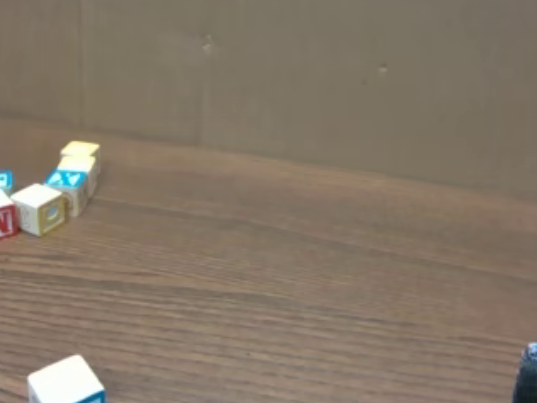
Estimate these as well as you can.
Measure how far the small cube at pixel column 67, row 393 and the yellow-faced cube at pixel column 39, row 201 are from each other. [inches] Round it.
~8 inches
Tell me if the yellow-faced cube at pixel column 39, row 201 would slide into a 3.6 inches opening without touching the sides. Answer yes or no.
yes
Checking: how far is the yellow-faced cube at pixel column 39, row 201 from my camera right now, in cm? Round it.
~44 centimeters
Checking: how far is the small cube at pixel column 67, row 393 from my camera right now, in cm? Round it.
~28 centimeters
